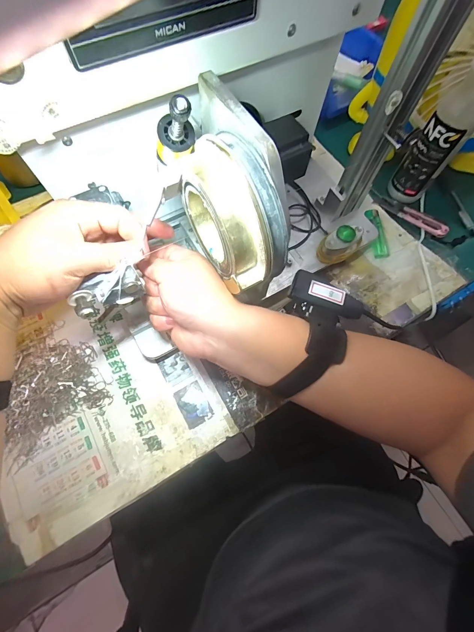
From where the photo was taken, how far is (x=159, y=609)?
40.6cm

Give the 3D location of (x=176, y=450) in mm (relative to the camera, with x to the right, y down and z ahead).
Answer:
(-64, 144, 311)

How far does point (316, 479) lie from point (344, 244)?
1.243ft

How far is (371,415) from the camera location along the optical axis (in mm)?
266

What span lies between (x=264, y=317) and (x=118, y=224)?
0.150 metres

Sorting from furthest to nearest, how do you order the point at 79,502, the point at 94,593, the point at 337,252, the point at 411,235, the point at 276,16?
the point at 94,593 > the point at 411,235 > the point at 337,252 > the point at 79,502 > the point at 276,16

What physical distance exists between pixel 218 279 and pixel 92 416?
0.211 meters

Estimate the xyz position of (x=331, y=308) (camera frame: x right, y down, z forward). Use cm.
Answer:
(8.9, -0.7, 27.4)

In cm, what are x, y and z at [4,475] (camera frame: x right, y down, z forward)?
(-23.9, 16.5, 30.0)

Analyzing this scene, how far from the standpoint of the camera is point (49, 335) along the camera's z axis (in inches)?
13.90

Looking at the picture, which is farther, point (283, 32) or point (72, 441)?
point (72, 441)

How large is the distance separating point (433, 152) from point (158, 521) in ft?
2.119

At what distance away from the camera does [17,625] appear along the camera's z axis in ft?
2.584

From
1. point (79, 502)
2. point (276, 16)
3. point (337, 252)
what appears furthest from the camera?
point (337, 252)

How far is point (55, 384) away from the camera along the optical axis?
0.326m

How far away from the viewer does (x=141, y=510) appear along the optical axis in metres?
0.453

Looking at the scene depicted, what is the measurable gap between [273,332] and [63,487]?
26.6 cm

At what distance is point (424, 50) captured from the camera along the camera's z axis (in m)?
0.224

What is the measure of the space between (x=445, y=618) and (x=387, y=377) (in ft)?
0.554

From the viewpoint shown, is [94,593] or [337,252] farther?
[94,593]

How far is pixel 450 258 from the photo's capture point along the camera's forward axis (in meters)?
0.397

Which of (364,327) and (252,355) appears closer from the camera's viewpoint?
(252,355)

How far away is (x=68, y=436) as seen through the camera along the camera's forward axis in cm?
31.5
